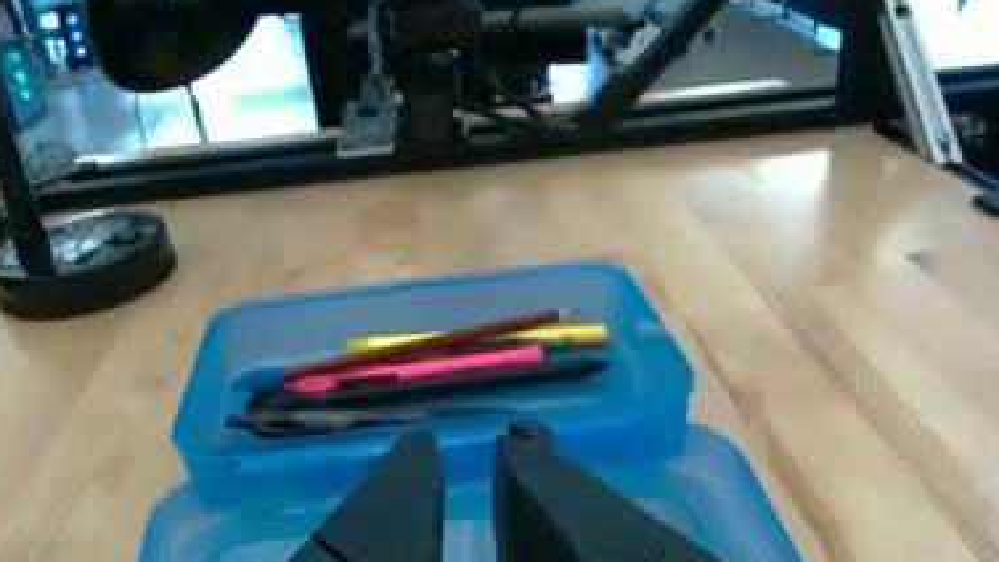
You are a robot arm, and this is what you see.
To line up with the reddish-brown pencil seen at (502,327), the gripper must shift right.
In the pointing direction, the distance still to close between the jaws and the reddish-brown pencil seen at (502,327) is 31.5 centimeters.
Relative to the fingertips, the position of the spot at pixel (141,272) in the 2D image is higher.
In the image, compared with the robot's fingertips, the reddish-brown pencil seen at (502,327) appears higher.
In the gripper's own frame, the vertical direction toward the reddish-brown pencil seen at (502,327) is down.
